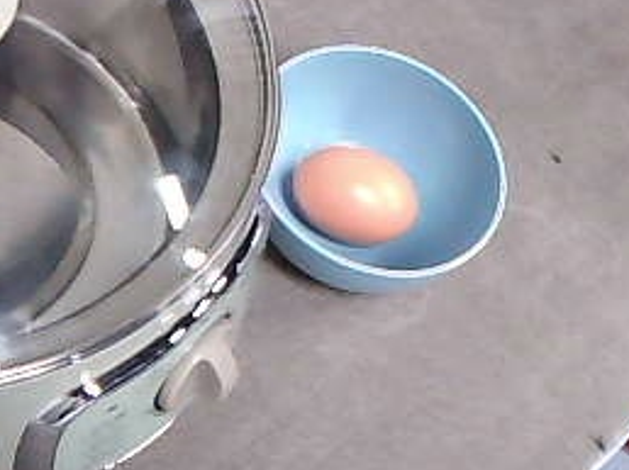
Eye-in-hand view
### What depth would a depth sensor at the camera report for the tan egg at (354, 193)?
(A) 82.4 inches (B) 31.9 inches (C) 51.2 inches (D) 19.8 inches
(D) 19.8 inches

### Need the closer of the spot at pixel (362, 427) and the spot at pixel (618, 181) to the camera.
(A) the spot at pixel (618, 181) (B) the spot at pixel (362, 427)
(B) the spot at pixel (362, 427)

### Measure the tan egg at (354, 193) to the spot at pixel (28, 28), straight line.
(A) 11.3 inches (B) 1.7 inches (C) 3.2 inches (D) 6.0 inches
(D) 6.0 inches

### Tell me the distance from the viewpoint to the spot at pixel (201, 300).
(A) 25.8 inches (B) 14.1 inches
(B) 14.1 inches

### What's the as-the-crow-flies distance from the spot at pixel (201, 300) to the spot at pixel (618, 181)?
(A) 19.4 inches (B) 7.7 inches (C) 12.2 inches
(C) 12.2 inches

